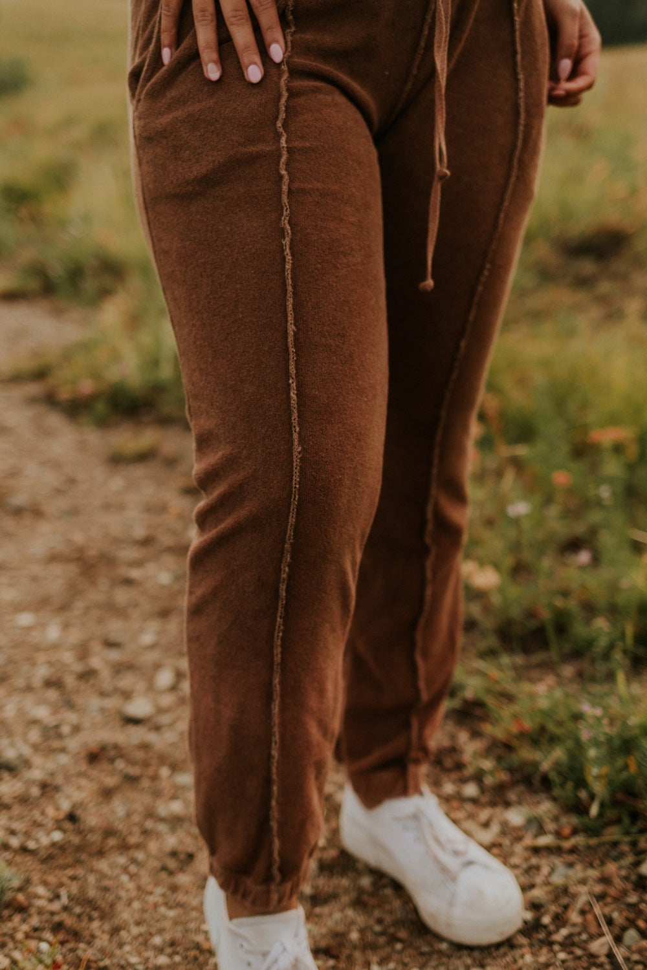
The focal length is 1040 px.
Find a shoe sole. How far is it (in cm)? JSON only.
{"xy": [431, 921], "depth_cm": 110.3}
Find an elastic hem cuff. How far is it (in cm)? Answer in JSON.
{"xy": [256, 890], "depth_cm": 91.5}
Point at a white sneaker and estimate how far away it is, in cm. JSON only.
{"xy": [435, 867], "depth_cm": 111.4}
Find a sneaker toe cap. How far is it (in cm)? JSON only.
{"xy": [488, 904], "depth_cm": 108.1}
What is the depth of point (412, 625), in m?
1.087
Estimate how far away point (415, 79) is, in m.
0.883
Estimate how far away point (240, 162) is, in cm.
81.7
